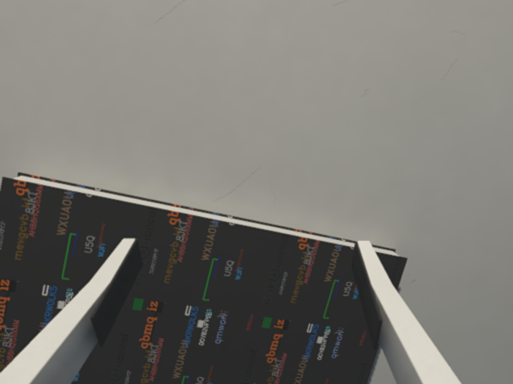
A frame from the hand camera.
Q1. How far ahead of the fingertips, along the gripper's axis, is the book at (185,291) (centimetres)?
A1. 6.0 centimetres

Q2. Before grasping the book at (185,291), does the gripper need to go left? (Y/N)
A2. Y

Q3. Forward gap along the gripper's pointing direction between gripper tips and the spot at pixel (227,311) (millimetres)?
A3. 59 millimetres

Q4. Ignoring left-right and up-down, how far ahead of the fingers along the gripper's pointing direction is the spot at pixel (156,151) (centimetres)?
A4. 9.7 centimetres

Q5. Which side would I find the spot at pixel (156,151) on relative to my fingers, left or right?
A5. left

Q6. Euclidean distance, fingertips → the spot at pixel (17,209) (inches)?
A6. 5.6 inches

